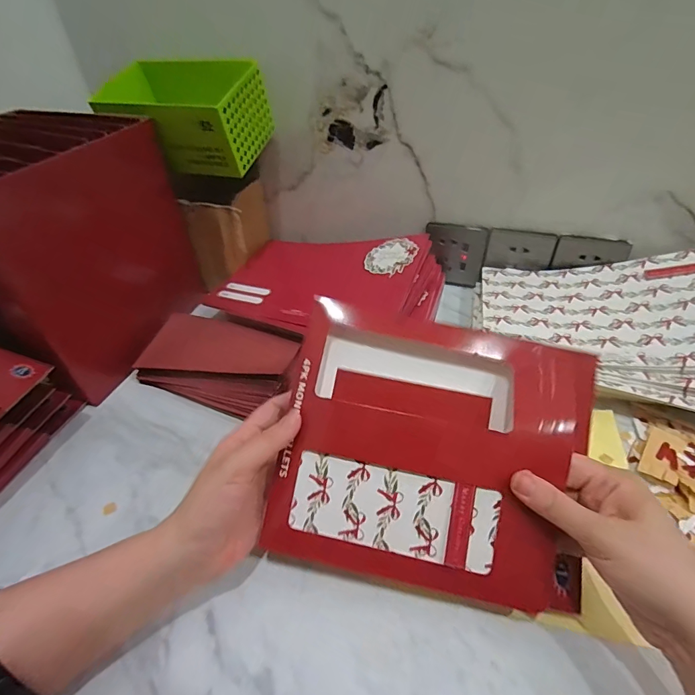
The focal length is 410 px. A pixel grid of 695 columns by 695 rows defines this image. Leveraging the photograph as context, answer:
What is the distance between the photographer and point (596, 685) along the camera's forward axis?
271mm

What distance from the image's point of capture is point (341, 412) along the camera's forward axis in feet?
1.08

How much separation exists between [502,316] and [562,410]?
216 millimetres

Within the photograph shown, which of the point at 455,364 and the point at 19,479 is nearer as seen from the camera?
the point at 455,364

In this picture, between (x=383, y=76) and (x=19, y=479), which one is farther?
(x=383, y=76)

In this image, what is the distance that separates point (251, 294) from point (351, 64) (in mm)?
299

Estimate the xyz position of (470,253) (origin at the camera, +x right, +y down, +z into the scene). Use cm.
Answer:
(17.5, -13.3, 58.4)

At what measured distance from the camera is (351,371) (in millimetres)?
340

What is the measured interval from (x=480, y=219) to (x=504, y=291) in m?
0.10

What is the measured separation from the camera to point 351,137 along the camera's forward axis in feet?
1.76

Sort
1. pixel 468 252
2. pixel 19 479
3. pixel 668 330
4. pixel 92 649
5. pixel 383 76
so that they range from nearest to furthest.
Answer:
1. pixel 92 649
2. pixel 19 479
3. pixel 668 330
4. pixel 383 76
5. pixel 468 252

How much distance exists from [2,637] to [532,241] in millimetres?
628

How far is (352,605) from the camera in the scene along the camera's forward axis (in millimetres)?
308

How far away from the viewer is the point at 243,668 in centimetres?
28.3

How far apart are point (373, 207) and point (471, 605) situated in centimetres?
48.5

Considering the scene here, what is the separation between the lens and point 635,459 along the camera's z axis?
39.3 cm

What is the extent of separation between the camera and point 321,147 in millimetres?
557

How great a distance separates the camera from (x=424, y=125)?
495 millimetres

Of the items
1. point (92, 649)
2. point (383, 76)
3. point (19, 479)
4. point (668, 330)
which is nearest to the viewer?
point (92, 649)

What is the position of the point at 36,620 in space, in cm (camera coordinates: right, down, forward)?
(-18.8, 16.5, 24.7)

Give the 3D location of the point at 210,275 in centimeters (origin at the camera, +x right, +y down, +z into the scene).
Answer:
(-19.9, -10.5, 59.9)

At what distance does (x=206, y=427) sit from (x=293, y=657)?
0.22m
